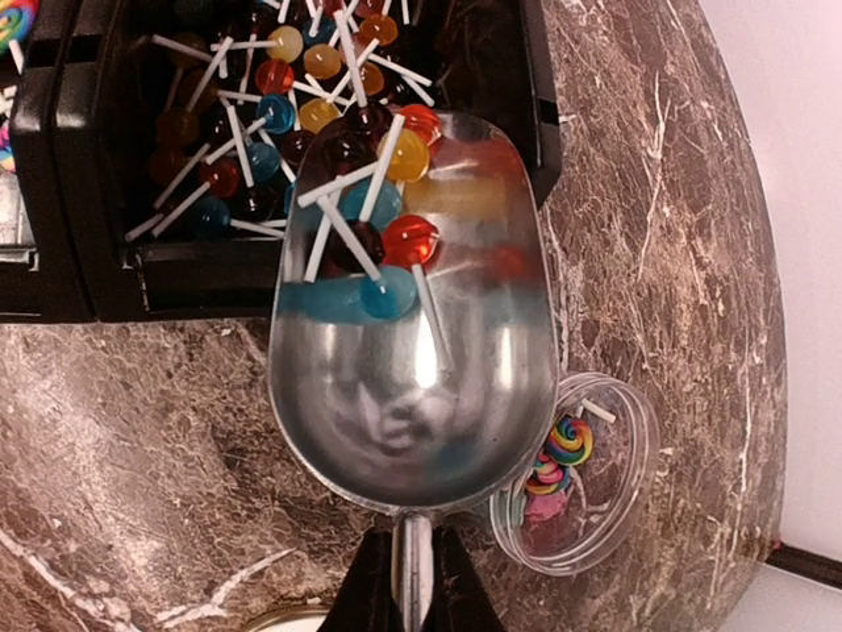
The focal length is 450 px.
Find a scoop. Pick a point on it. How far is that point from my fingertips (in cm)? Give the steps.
Where the fingertips would meet: pixel (410, 545), depth ~ 9.4 cm
Scoop: pixel (413, 435), depth ~ 9.3 cm
Ahead = object depth - fingertip depth = 9.3 - 9.4 = -0.1 cm
Right of the fingertips ~ 0.1 cm
Down from the fingertips ~ -2.7 cm
Straight-line distance = sqrt(ahead**2 + right**2 + down**2) = sqrt((-0.1)**2 + 0.1**2 + (-2.7)**2) = 2.7 cm
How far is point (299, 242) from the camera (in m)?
0.10
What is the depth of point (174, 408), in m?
0.15
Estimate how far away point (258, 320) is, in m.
0.16
